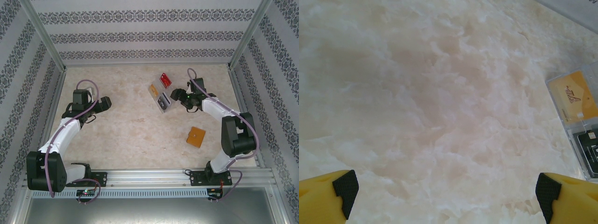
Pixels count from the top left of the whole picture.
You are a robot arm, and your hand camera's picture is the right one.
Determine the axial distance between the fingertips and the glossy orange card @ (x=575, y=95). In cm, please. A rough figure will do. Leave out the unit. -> 24
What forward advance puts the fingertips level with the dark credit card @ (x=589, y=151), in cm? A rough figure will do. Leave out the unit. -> 20
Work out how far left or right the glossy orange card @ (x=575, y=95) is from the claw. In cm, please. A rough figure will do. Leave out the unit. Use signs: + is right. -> +23
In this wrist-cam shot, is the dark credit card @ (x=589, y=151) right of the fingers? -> yes
